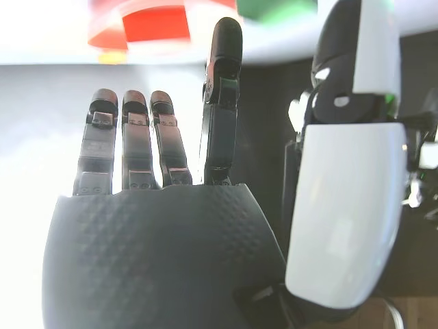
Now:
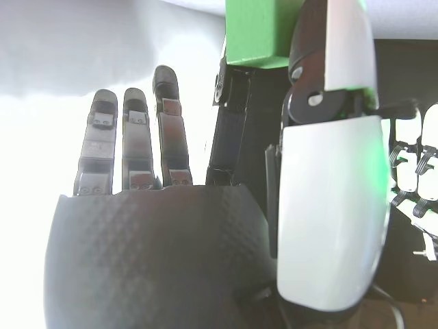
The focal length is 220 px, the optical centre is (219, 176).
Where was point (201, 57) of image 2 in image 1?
[188, 95]
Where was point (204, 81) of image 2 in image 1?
[193, 112]
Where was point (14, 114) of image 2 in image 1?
[63, 150]
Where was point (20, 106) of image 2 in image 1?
[67, 145]
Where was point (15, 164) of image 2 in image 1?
[64, 184]
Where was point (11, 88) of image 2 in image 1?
[61, 134]
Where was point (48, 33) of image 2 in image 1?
[81, 96]
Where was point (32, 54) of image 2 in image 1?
[72, 111]
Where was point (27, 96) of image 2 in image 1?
[70, 138]
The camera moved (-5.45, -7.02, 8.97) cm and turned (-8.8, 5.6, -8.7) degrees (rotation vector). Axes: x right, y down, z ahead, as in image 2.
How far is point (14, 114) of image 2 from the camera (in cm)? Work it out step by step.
Same point in image 1: (63, 150)
Lens distortion: too large to triangulate
Depth ≈ 23.7 cm
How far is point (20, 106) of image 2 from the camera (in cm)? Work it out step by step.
Same point in image 1: (67, 145)
Lens distortion: too large to triangulate
Depth ≈ 24.0 cm
